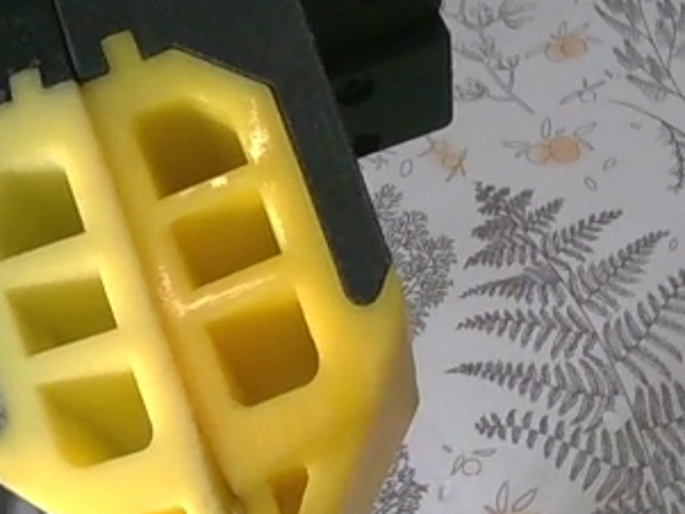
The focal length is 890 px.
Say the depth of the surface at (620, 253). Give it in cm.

32.3

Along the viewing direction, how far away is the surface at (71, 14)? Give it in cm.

10.0

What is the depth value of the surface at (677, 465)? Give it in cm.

27.4

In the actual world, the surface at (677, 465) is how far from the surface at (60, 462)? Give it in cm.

23.0

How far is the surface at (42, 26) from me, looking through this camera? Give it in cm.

10.4

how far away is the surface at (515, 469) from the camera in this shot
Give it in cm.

27.9

